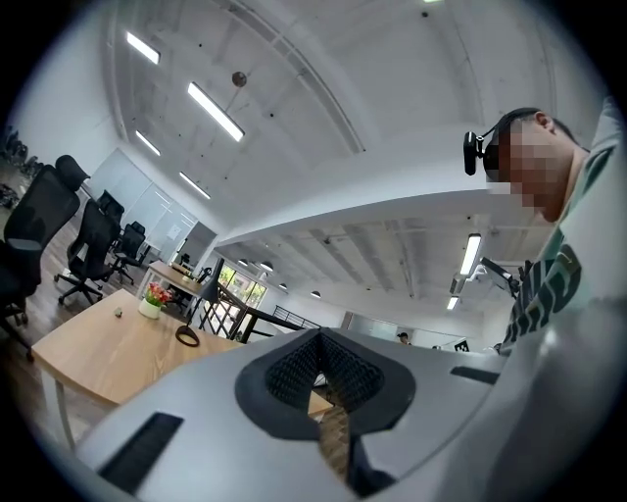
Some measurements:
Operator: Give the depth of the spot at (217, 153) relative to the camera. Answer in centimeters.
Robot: Approximately 320.9 centimeters.
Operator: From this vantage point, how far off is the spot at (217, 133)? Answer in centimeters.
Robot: About 261.2 centimeters from the camera.
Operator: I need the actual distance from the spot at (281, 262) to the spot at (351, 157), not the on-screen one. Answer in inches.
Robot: The distance is about 277.8 inches.
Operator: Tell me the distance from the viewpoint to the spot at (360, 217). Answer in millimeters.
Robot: 1319 millimeters.
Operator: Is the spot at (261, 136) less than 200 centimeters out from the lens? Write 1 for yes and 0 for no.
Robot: 0
